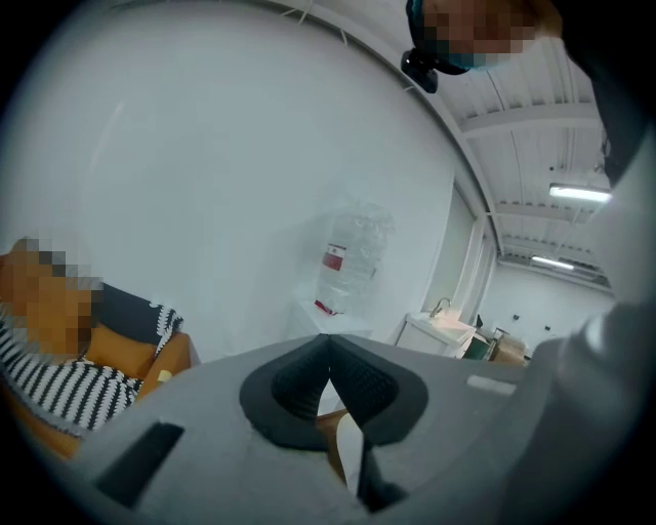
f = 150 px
[request] At which pixel can you see a white wall, and how far away, in cm? Format: JSON
[reply] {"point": [204, 185], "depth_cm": 52}
